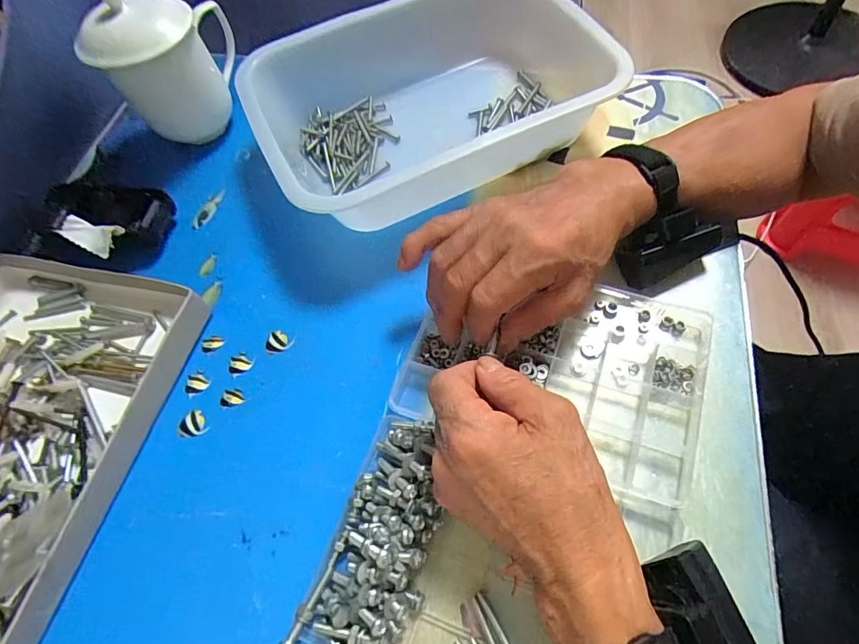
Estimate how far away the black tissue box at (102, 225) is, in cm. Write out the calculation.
Opposite edges: (45, 213), (175, 224)
Real span: about 10.8 cm
Span in pixels = sqrt((175 - 45)^2 + (224 - 213)^2) = 130 px
Focal length: about 470 px
Distance from the camera = focal length * real span / span in pixels = 470 * 10.8 / 130 = 39.0 cm
